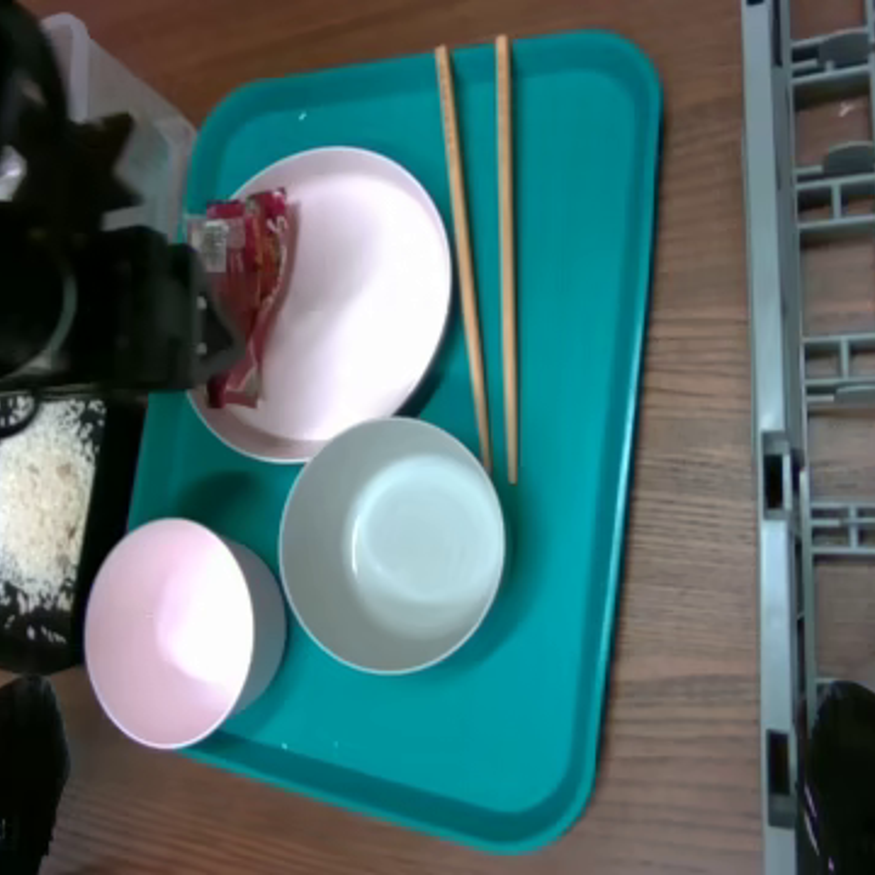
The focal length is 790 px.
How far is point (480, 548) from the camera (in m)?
0.398
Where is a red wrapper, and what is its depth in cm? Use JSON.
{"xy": [241, 239], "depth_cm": 47.4}
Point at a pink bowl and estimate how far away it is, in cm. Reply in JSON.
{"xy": [183, 623], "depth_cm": 46.7}
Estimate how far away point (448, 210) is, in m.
0.440
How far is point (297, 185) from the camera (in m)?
0.472
